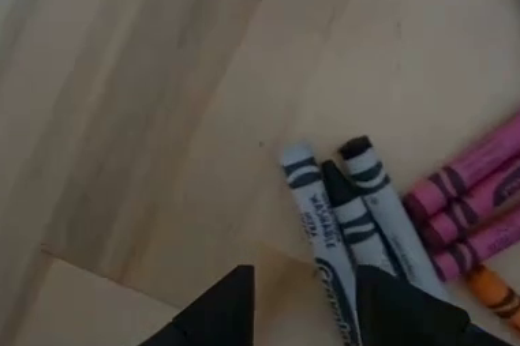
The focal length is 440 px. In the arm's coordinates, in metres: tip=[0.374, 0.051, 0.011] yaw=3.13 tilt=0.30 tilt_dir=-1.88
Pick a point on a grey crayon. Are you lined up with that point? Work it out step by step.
Grey crayon: at (336, 278)
Going straight down, the gripper lands at: (307, 279)
Error right in the image ≈ 0.007 m
Error up in the image ≈ 0.001 m
Image right, in the arm's axes = (cos(yaw), sin(yaw)) = (cos(3.13), sin(3.13)) = (-1.000, 0.012)
Image up, in the arm's axes = (-sin(yaw), cos(yaw)) = (-0.012, -1.000)
Move = error right * image right + error up * image up = 0.007 * (-1.000, 0.012) + 0.001 * (-0.012, -1.000) = (-0.007, -0.001) m
Target = tip + move = (0.374, 0.051) + (-0.007, -0.001) = (0.367, 0.050) m
Length of the move = sqrt((-0.007)^2 + (-0.001)^2) = 0.007 m
Lined up (within 0.02 m)? 0.007 < 0.02, so yes
